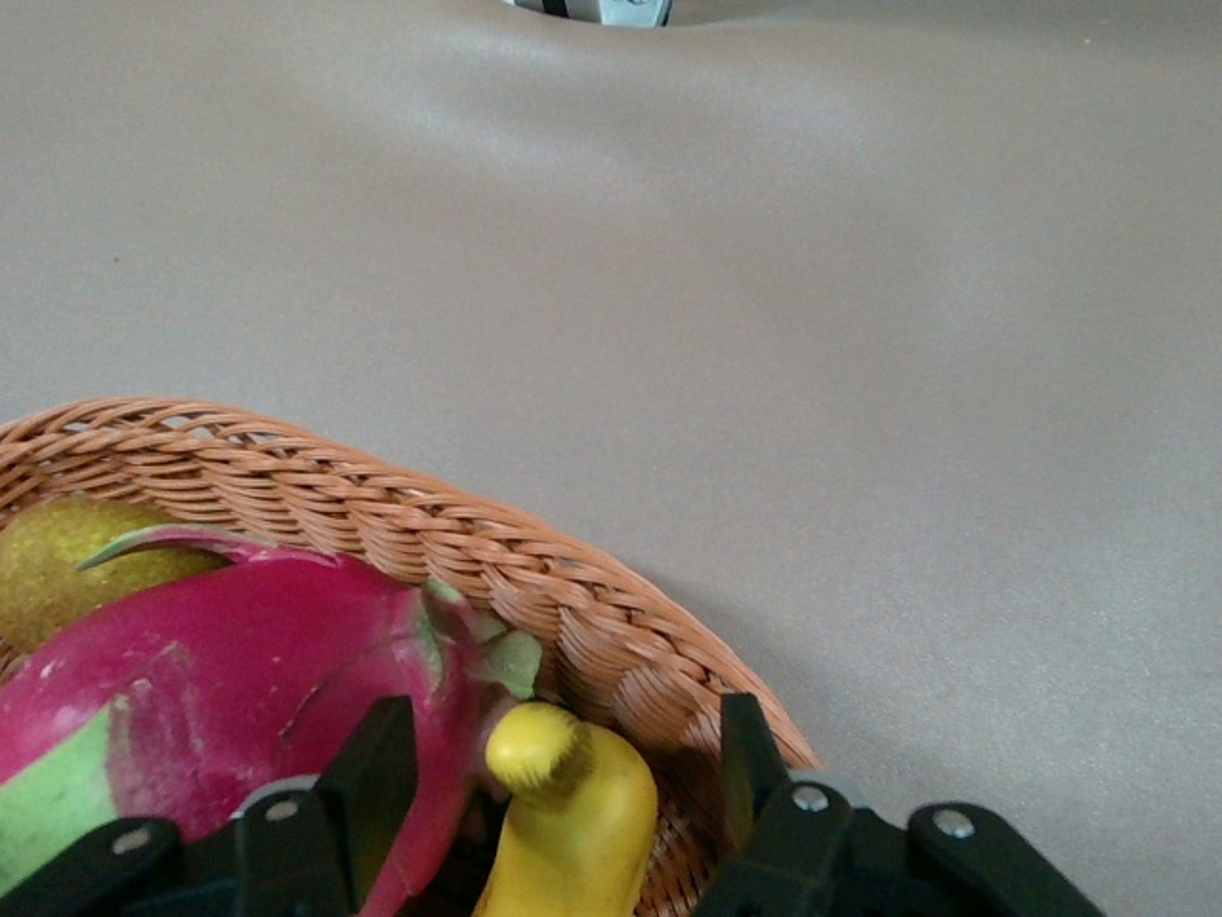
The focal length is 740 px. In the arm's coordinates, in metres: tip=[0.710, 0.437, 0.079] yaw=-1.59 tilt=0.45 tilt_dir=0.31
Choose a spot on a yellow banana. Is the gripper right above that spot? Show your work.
Yellow banana: pixel (575, 824)
Going straight down, the gripper lands at: (566, 730)
Error right in the image ~ 0.001 m
Error up in the image ~ -0.020 m
Image right, in the arm's axes = (cos(yaw), sin(yaw)) = (cos(-1.59), sin(-1.59)) = (-0.019, -1.000)
Image up, in the arm's axes = (-sin(yaw), cos(yaw)) = (1.000, -0.019)
Move = error right * image right + error up * image up = 0.001 * (-0.019, -1.000) + (-0.020) * (1.000, -0.019) = (-0.020, -0.001) m
Goal = tip + move = (0.710, 0.437) + (-0.020, -0.001) = (0.690, 0.436) m
Length of the move = sqrt((-0.020)**2 + (-0.001)**2) = 0.02002 m
Lined up (within 0.02 m)? 0.02002 >= 0.02, so no
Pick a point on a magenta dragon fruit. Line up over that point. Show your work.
Magenta dragon fruit: pixel (212, 669)
Going straight down, the gripper lands at: (566, 730)
Error right in the image ~ -0.067 m
Error up in the image ~ 0.013 m
Image right, in the arm's axes = (cos(yaw), sin(yaw)) = (cos(-1.59), sin(-1.59)) = (-0.019, -1.000)
Image up, in the arm's axes = (-sin(yaw), cos(yaw)) = (1.000, -0.019)
Move = error right * image right + error up * image up = -0.067 * (-0.019, -1.000) + 0.013 * (1.000, -0.019) = (0.014, 0.067) m
Goal = tip + move = (0.710, 0.437) + (0.014, 0.067) = (0.724, 0.504) m
Length of the move = sqrt(0.014**2 + 0.067**2) = 0.068 m
Lined up to begin with (within 0.02 m)? 0.068 >= 0.02, so no
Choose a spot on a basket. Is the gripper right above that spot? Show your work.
Basket: pixel (289, 488)
Going straight down, the gripper lands at: (566, 730)
Error right in the image ~ -0.086 m
Error up in the image ~ 0.065 m
Image right, in the arm's axes = (cos(yaw), sin(yaw)) = (cos(-1.59), sin(-1.59)) = (-0.019, -1.000)
Image up, in the arm's axes = (-sin(yaw), cos(yaw)) = (1.000, -0.019)
Move = error right * image right + error up * image up = -0.086 * (-0.019, -1.000) + 0.065 * (1.000, -0.019) = (0.067, 0.085) m
Goal = tip + move = (0.710, 0.437) + (0.067, 0.085) = (0.777, 0.522) m
Length of the move = sqrt(0.067**2 + 0.085**2) = 0.108 m
Lined up (within 0.02 m)? 0.108 >= 0.02, so no
